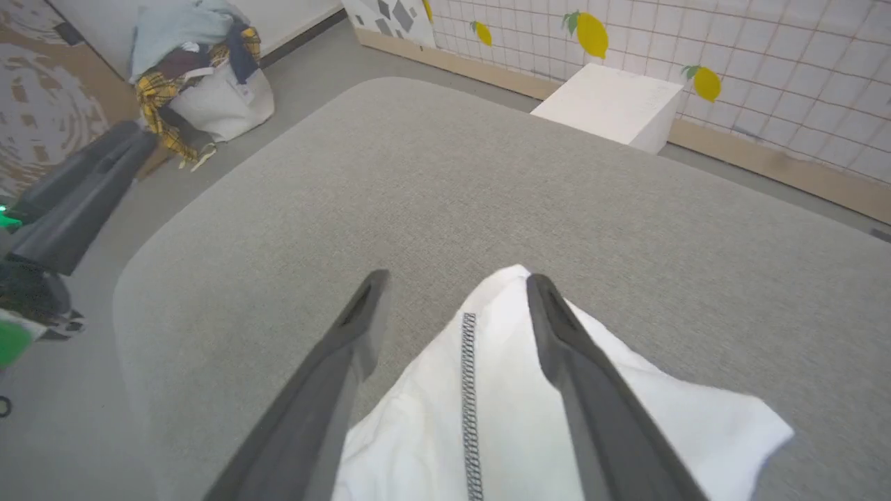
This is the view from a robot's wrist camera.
Q: distance between the white bag at (224,106) and the white box at (614,103) (centimetres)? No need to be exact.
132 cm

Tell me how far into the scene the white box at (614,103) sits, measured from the camera. Use centimetres. No need to be exact.
69 cm

How far into the scene is the white bag at (224,106), counting from the camera (centimetres)? No need to be exact.
126 cm

what depth is the garment at (159,88) at
Use centimetres. No need to be exact.
106 cm

What is the longest measurement of the white bag at (224,106) (centimetres)? No need to be exact.
33 cm

